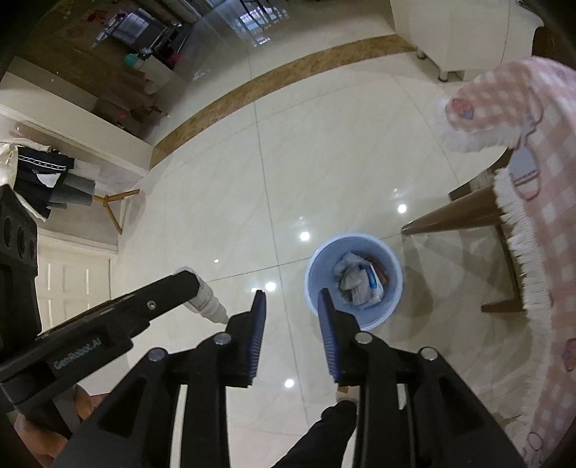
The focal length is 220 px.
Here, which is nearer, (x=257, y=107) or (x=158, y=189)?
(x=257, y=107)

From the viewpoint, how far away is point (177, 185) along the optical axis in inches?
49.05

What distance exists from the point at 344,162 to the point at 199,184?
793mm

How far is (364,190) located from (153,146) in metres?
1.794

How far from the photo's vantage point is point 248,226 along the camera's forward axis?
95.6 centimetres

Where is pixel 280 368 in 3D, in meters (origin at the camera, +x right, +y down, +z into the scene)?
(-0.035, 0.509, 0.786)

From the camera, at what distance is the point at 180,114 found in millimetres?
1466

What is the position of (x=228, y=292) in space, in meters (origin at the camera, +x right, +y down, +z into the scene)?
(-0.271, 0.229, 0.941)

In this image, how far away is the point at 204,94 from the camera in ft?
4.540

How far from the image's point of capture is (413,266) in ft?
2.189

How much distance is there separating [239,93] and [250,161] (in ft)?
2.021

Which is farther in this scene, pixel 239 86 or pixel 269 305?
pixel 239 86

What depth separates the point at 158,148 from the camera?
148.9 centimetres

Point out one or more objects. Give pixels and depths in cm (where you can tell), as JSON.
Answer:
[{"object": "blue-and-white wrapper", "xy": [373, 281], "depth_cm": 64.9}, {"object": "pink checked fringed tablecloth", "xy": [540, 202]}, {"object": "wooden table leg", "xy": [454, 212], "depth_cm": 34.2}]

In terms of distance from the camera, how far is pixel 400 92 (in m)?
0.771

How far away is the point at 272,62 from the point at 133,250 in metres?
1.687

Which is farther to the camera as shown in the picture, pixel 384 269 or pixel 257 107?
pixel 257 107

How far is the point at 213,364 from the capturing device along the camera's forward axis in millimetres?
62
